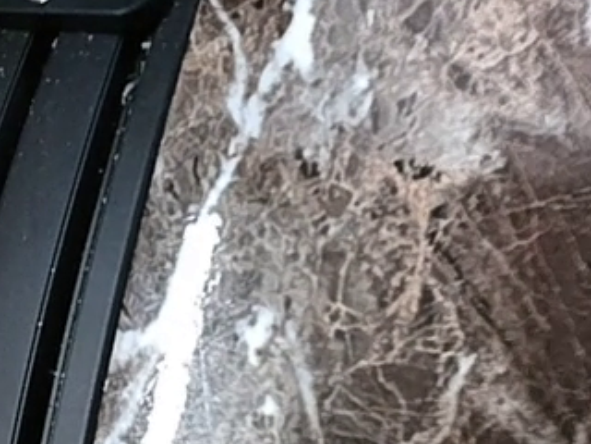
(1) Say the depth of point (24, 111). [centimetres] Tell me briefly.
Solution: Point (24, 111) lies at roughly 16.4 cm from the camera.
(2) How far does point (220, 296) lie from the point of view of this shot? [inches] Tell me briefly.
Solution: The depth of point (220, 296) is 5.5 in.
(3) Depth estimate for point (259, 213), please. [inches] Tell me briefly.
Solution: The camera is separated from point (259, 213) by 5.8 in.
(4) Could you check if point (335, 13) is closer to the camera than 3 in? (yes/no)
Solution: No.
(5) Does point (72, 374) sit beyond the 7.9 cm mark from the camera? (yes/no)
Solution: Yes.
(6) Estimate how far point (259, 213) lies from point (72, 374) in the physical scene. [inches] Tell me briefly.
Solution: The straight-line distance between point (72, 374) and point (259, 213) is 2.3 in.
